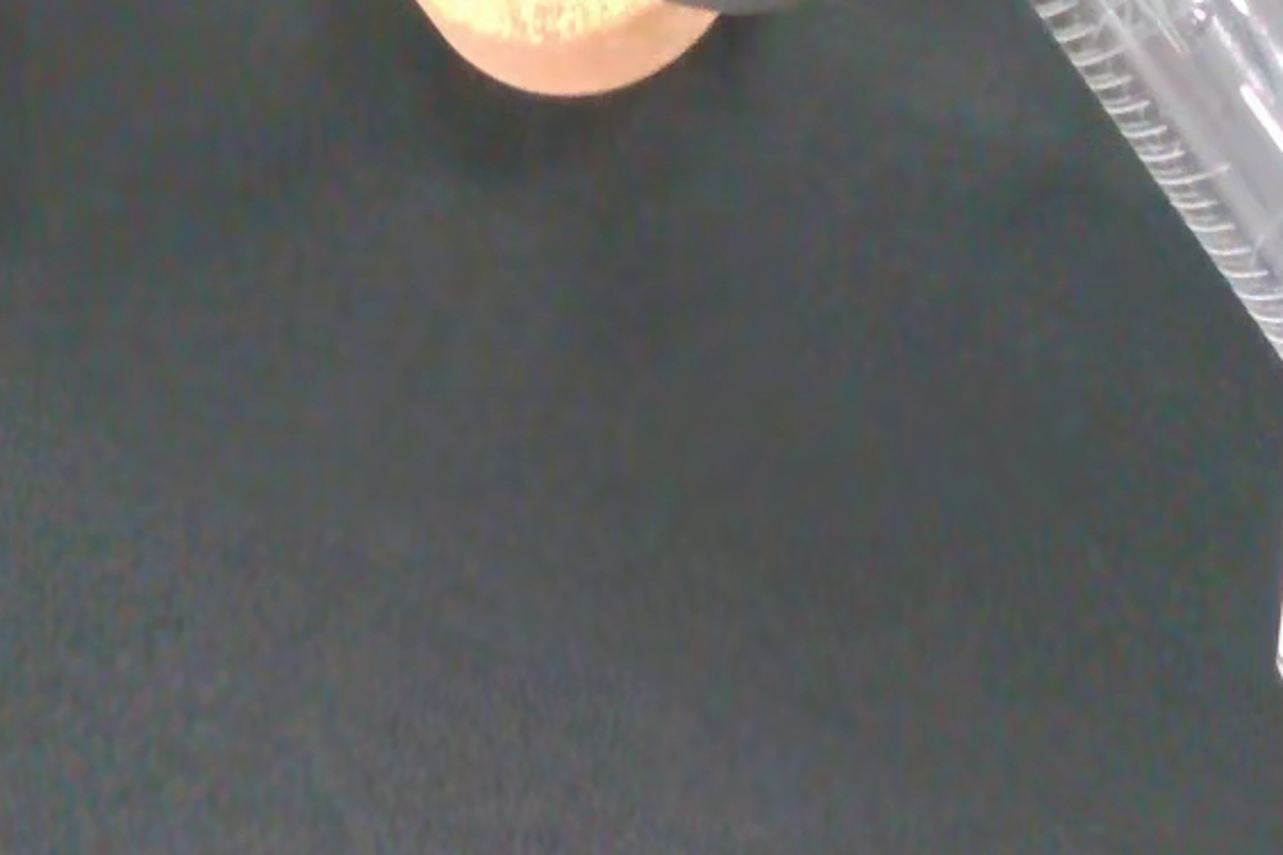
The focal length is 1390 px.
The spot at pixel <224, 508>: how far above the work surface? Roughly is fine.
It's 0cm up.
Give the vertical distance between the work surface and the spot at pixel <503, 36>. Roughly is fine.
It's 2cm up.
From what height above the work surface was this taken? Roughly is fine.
It's 30cm up.
